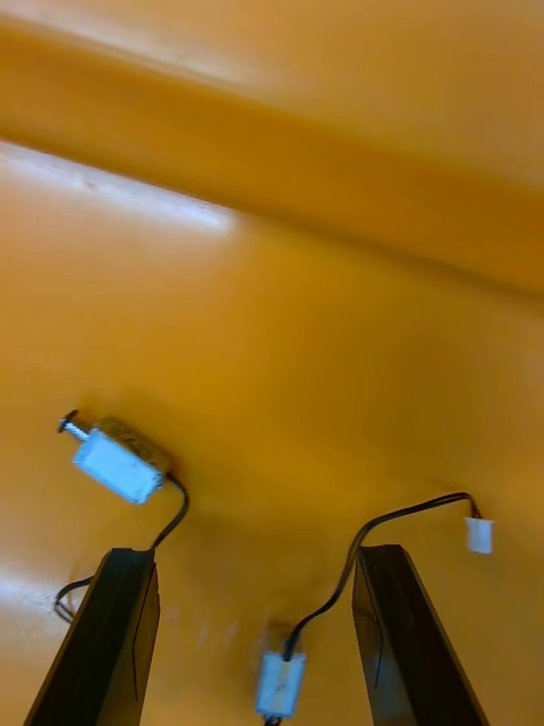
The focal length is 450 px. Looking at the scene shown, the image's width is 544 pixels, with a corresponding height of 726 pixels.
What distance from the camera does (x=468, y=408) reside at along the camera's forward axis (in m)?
0.113

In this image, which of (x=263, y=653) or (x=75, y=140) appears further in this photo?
(x=263, y=653)

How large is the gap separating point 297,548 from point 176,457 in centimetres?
4.2

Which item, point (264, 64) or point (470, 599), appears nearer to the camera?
point (264, 64)

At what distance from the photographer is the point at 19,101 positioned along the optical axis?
10.2 cm

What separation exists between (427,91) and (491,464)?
0.093 metres

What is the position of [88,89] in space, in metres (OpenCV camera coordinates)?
(-0.039, -0.060, 0.101)

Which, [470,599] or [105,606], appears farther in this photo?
[470,599]

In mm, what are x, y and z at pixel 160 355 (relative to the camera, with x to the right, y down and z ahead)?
(-26, 1, 113)

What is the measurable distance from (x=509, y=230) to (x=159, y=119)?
86mm

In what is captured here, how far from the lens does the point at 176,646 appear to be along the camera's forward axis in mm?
131

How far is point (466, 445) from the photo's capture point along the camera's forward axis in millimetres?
115

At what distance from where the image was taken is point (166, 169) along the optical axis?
103 millimetres

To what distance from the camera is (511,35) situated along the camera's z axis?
3.81 inches

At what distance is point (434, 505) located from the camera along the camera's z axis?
119 mm

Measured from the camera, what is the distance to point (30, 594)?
0.424 feet

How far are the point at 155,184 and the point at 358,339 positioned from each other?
61 millimetres

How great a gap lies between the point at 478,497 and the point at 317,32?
0.121 metres

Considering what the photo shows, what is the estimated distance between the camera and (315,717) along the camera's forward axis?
13.6cm

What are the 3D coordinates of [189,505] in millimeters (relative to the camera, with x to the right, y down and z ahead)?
(-20, 42, 122)

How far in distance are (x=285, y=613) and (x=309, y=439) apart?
0.054 m
